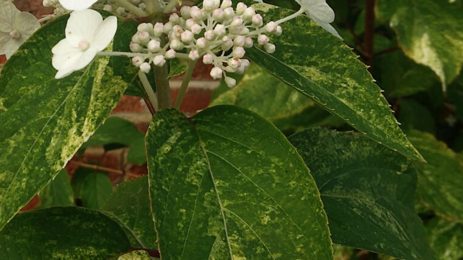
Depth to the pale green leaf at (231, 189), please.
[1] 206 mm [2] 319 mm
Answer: [2]
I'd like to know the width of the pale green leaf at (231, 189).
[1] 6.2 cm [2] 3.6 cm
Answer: [1]
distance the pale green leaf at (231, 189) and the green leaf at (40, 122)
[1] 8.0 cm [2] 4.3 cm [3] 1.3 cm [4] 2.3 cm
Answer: [1]
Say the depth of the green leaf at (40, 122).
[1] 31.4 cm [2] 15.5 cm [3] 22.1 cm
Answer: [1]
